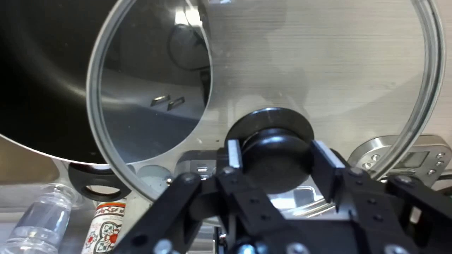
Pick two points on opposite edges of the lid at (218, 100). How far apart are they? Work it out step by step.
True size ~ 23.8 cm
Endpoints: (87, 100), (435, 100)
Size in the image = 435 - 87 = 348 px
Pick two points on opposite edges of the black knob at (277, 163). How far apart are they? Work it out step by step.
True size ~ 4.2 cm
Endpoints: (274, 128), (280, 192)
Size in the image = sqrt((280 - 274)**2 + (192 - 128)**2) = 64 px
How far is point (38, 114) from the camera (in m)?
0.310
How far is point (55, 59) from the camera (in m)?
0.317
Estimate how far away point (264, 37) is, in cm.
31.8
